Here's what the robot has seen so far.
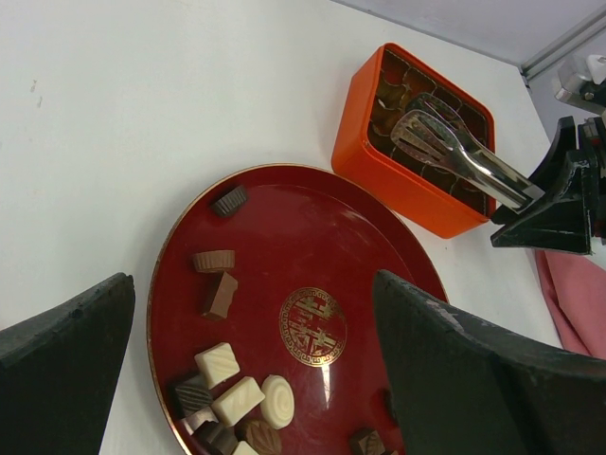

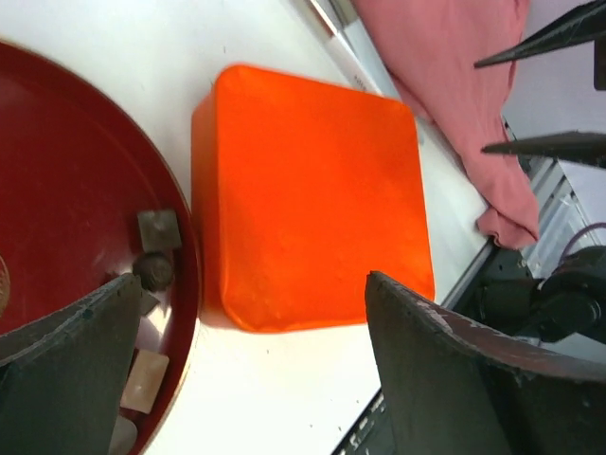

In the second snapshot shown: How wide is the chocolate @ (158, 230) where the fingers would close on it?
Approx. 2.6 cm
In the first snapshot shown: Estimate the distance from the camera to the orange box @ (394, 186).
Approx. 43.4 cm
